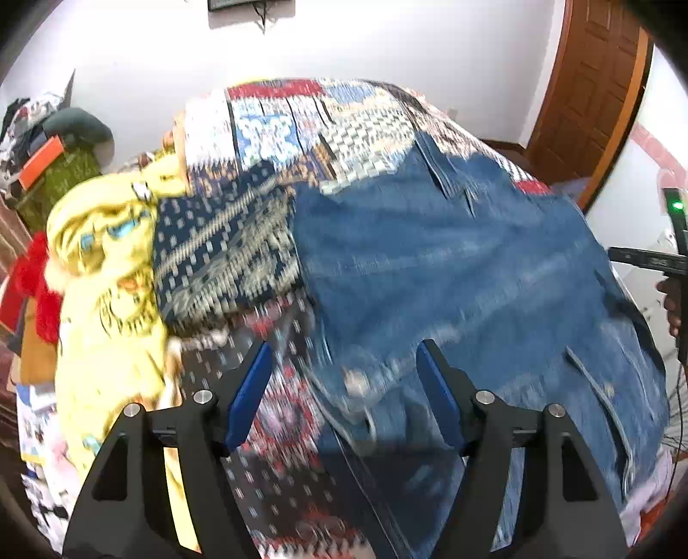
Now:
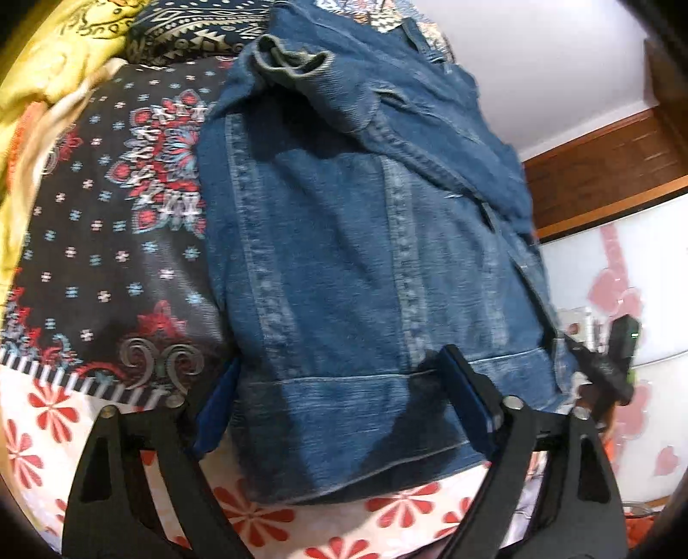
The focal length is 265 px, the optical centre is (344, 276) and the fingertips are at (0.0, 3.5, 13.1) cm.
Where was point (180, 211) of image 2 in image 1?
[296, 459]
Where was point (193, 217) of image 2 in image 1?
[306, 460]
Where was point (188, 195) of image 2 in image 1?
[295, 447]
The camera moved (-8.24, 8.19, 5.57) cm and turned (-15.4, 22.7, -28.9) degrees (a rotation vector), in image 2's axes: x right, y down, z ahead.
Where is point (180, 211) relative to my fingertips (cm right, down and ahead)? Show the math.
Same point in image 1: (296, 459)
Lens distortion: too large to triangulate
Depth by eye ≈ 11.2 cm
Right of the camera ≈ -8.3 cm
Down from the camera ≈ -3.3 cm
Offset = (right, down, depth) − fingertips = (-8.3, -3.3, 11.2) − (0.0, 3.5, 13.1) = (-8.3, -6.8, -1.9) cm
Between the fingers? no
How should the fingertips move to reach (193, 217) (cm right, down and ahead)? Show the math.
Same point in image 1: (306, 460)
Lens distortion: too large to triangulate
Depth by eye ≈ 11.5 cm
Right of the camera ≈ -7.6 cm
Down from the camera ≈ -3.0 cm
Offset = (right, down, depth) − fingertips = (-7.6, -3.0, 11.5) − (0.0, 3.5, 13.1) = (-7.6, -6.5, -1.6) cm
Between the fingers? no
